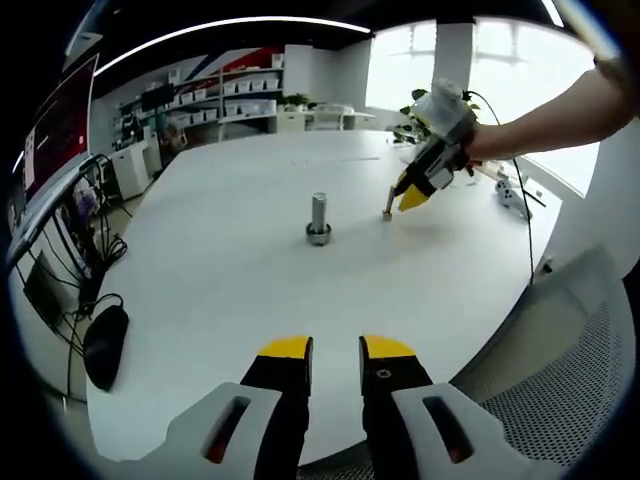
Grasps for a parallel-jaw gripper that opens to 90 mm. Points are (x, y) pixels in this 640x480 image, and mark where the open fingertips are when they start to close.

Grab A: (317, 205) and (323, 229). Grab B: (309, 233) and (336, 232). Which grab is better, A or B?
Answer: A

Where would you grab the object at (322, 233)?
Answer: [[309, 221], [330, 213]]

